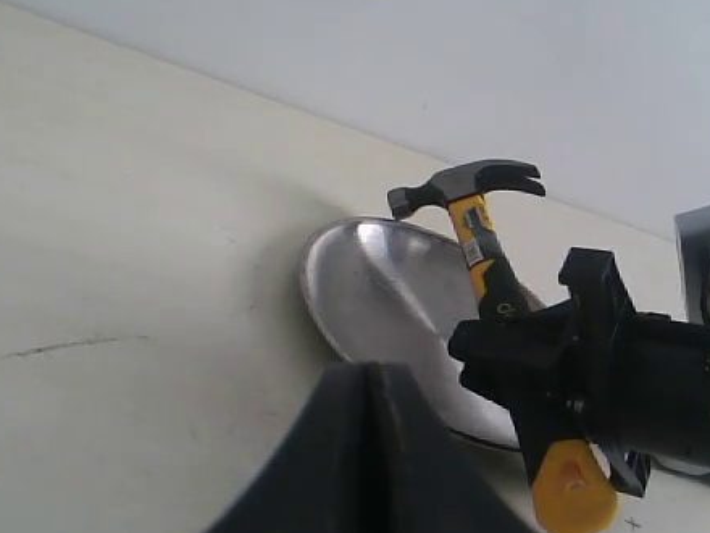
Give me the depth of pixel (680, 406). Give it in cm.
29.7 centimeters.
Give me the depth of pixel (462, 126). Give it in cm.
71.8 centimeters.
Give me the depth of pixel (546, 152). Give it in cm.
74.3 centimeters.
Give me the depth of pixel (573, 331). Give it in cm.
32.6 centimeters.
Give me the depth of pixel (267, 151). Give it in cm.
60.3 centimeters.
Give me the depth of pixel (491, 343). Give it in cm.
35.3 centimeters.
